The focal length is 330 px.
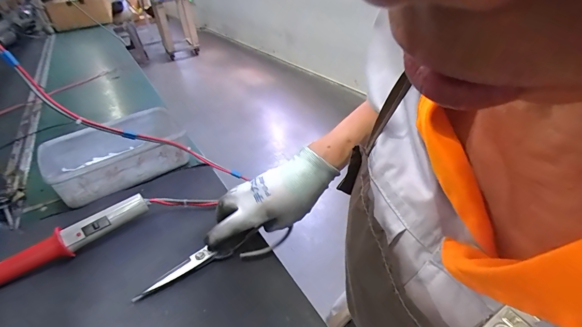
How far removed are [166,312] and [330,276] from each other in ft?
2.748

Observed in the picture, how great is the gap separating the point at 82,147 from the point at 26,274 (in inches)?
10.62

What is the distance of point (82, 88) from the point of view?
42.72 inches

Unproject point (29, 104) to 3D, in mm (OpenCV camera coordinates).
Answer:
(-792, -178, 987)

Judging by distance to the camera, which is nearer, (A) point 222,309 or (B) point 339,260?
(A) point 222,309

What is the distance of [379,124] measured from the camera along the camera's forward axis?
0.753 ft

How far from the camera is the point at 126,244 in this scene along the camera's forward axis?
0.451 m

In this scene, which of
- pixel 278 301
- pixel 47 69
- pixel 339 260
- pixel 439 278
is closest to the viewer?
pixel 439 278

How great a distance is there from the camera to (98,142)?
0.626 meters

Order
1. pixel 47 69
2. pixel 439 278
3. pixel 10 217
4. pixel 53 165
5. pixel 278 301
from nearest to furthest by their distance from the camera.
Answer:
pixel 439 278, pixel 278 301, pixel 10 217, pixel 53 165, pixel 47 69

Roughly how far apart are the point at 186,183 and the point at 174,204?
0.083 m

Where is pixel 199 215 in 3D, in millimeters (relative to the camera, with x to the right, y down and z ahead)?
(-134, 76, 478)

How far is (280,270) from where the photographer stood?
0.377m

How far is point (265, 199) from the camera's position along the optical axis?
0.383m

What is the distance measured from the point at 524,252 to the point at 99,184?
551mm

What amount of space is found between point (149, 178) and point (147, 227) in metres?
0.119

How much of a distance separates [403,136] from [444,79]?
14.3cm

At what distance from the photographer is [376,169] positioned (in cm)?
22.2

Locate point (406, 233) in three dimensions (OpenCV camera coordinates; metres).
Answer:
(0.068, 0.041, 0.192)

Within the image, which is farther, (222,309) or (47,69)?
(47,69)

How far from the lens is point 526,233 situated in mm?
149

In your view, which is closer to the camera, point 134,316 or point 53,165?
point 134,316

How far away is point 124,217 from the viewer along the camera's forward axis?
0.446m
